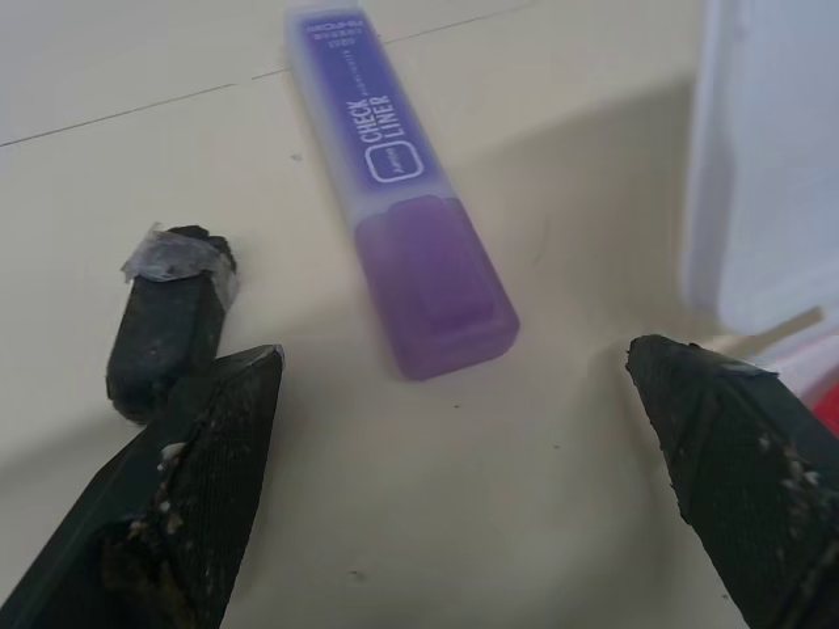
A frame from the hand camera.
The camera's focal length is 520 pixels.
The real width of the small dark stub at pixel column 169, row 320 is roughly 1.9cm.
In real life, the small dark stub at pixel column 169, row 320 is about 4.2cm long.
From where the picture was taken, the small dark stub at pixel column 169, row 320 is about 10.2cm away.
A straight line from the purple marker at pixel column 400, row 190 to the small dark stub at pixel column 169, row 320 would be 5.6cm long.
